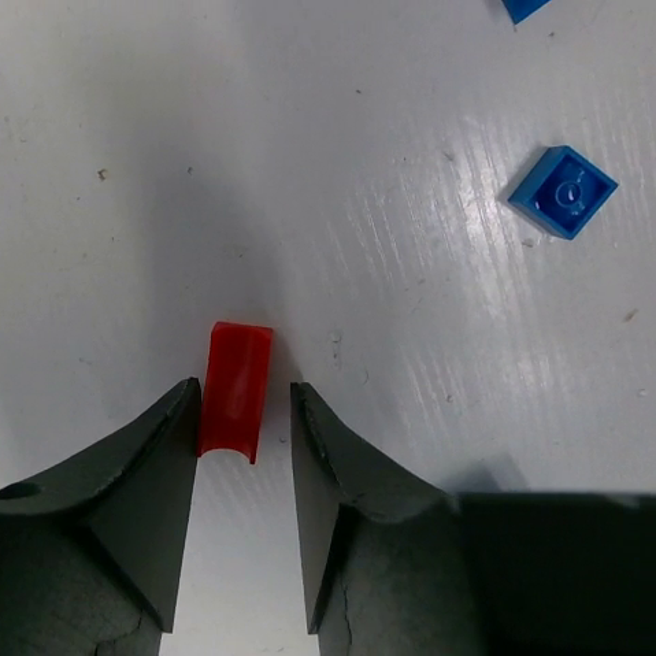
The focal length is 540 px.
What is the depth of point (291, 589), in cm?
17.1
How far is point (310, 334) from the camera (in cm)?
14.6
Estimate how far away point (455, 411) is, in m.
0.150
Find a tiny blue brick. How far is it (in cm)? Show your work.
Location: (563, 191)
Endpoints: (533, 169), (592, 216)
Apparent size = √((592 - 533)² + (216 - 169)²) = 75 px
True size ≈ 1.7 cm
Depth = focal length · true size / apparent size = 540 · 1.7 / 75 = 12.2 cm
